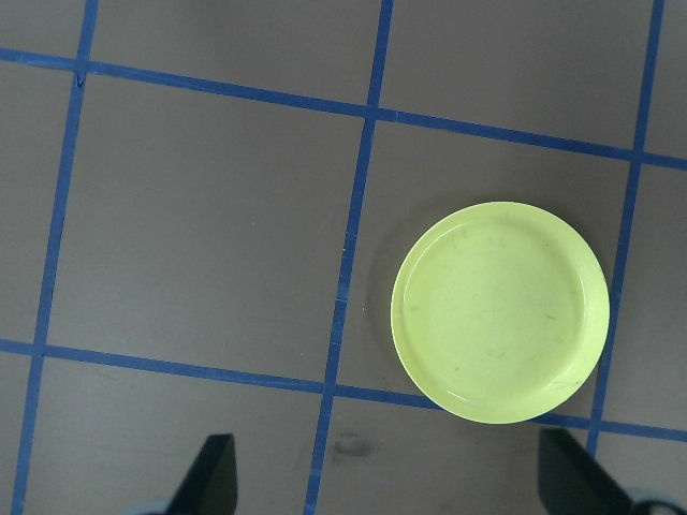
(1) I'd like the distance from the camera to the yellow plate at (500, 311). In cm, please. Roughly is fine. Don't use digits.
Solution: Forty-three centimetres.
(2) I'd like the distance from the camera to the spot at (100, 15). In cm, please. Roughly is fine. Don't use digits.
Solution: Forty centimetres.
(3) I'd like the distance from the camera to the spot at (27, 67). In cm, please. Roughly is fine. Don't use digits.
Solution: Forty centimetres.
